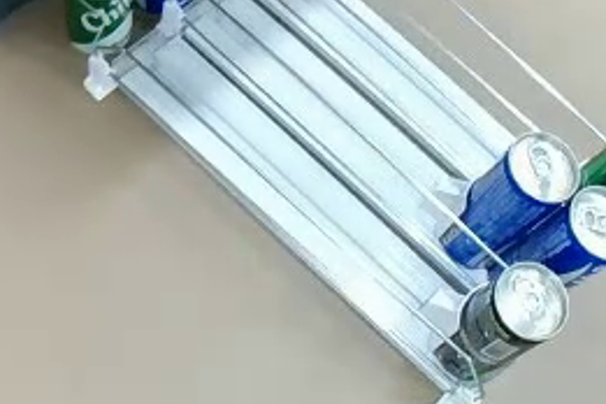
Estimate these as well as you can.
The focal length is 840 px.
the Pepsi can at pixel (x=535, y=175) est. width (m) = 0.049
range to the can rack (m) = 0.662
